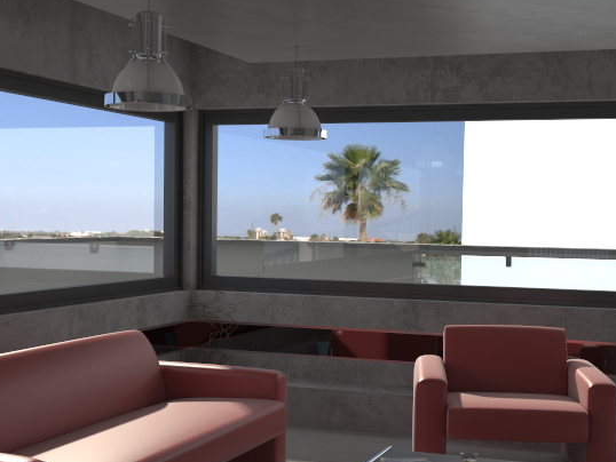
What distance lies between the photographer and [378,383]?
25.7 feet

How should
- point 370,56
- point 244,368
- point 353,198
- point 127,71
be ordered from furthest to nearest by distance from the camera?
point 353,198 > point 370,56 > point 244,368 > point 127,71

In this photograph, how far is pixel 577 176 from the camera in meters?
7.48

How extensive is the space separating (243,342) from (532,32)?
3713mm

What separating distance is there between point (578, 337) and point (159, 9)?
389cm

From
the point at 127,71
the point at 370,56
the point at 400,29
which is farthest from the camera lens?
the point at 370,56

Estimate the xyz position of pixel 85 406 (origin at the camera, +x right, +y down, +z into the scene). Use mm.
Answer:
(-1183, 935, 5387)

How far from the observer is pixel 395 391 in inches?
296

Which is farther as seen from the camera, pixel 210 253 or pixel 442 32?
pixel 210 253

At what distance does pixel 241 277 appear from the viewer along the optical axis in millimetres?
8395

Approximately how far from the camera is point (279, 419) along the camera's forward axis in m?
5.80

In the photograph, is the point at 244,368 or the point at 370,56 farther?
the point at 370,56

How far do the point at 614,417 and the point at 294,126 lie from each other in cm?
254

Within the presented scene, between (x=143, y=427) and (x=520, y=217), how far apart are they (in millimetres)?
3651

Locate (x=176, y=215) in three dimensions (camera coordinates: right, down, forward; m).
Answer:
(-1.07, -0.12, 8.38)

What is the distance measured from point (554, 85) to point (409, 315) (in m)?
2.01

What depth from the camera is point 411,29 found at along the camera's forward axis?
223 inches

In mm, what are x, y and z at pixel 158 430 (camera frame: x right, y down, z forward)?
(-743, 994, 5029)

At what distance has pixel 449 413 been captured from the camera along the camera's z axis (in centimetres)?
578

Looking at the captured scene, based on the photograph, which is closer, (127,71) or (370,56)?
(127,71)

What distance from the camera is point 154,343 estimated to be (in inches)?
309

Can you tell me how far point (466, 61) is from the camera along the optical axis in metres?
7.58

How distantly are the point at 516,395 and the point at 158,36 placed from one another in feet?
10.5
